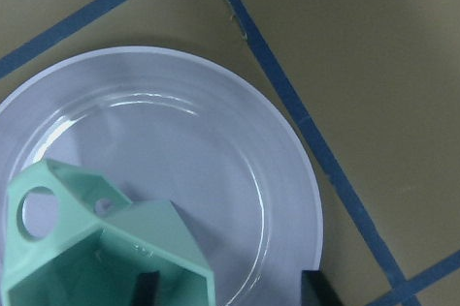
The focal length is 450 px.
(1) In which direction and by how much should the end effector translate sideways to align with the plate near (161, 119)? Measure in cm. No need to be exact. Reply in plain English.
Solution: I need to move sideways to line up with the plate, and the move is 3 centimeters to the left.
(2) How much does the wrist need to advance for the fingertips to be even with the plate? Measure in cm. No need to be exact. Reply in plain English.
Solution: In the pointing direction, the distance still to close between the jaws and the plate is 11 centimeters.
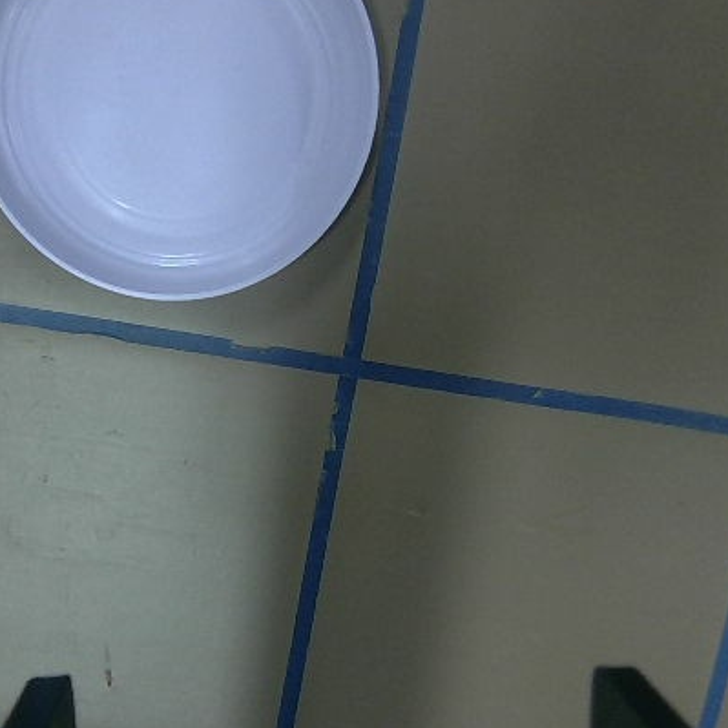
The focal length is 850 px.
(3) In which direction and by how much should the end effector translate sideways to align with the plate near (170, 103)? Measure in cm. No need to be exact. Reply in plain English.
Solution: I need to move sideways to line up with the plate, and the move is 6 centimeters to the left.
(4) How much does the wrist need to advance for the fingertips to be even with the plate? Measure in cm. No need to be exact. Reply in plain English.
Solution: In the pointing direction, the distance still to close between the jaws and the plate is 29 centimeters.
